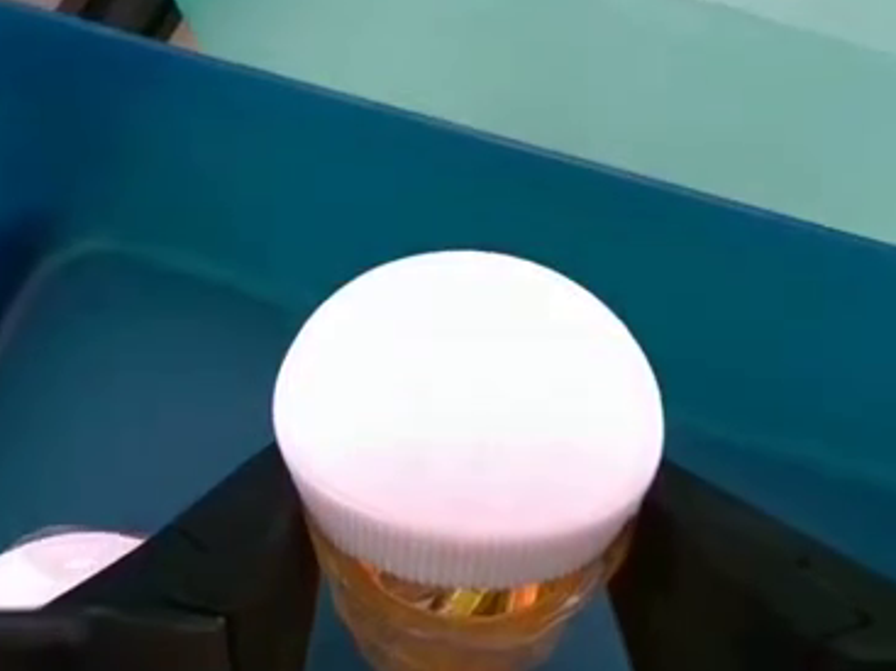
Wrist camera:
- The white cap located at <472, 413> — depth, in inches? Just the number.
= 3
